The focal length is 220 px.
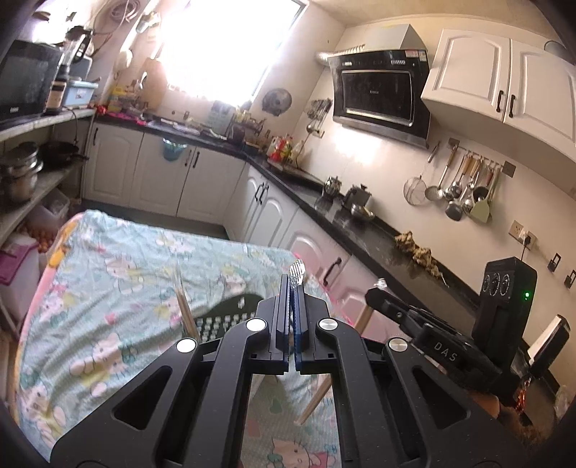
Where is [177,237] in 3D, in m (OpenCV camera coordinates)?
(-0.328, 0.024, 0.603)

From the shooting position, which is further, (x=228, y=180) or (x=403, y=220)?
(x=228, y=180)

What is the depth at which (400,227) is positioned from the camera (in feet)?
3.839

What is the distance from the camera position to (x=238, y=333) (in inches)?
2.84

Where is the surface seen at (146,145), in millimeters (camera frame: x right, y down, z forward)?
(-975, -579, 1233)

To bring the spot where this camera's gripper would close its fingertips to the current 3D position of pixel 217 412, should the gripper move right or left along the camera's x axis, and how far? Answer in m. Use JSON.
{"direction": "left", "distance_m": 0.017}

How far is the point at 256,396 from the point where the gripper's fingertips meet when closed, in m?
0.306

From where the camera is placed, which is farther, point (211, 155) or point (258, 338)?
point (211, 155)

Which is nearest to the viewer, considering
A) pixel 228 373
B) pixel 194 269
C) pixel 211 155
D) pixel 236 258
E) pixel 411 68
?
pixel 228 373

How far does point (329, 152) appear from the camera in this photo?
69.15 inches

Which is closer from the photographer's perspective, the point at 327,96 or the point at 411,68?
the point at 411,68

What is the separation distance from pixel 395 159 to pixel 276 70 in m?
1.531

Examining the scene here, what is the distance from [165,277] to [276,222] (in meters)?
0.796

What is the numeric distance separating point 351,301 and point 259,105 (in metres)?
1.987

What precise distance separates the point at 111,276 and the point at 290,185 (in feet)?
3.153

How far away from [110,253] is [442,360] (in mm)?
610

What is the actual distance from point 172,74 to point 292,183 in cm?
159.8

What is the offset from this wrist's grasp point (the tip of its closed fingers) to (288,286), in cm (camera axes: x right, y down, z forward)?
(0.1, -0.5, -1.8)

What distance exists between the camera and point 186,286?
457 millimetres

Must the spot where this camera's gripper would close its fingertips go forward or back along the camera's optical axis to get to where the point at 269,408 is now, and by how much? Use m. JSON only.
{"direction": "forward", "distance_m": 0.153}

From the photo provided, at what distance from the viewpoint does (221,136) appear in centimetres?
183.5

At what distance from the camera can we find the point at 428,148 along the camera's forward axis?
1043mm

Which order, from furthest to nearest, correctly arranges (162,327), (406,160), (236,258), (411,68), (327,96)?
(327,96) > (406,160) > (411,68) > (236,258) > (162,327)

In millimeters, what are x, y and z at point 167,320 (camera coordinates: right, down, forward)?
(-228, 172, 353)

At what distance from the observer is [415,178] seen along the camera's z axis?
42.49 inches

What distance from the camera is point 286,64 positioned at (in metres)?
1.836

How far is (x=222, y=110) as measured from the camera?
1.829 m
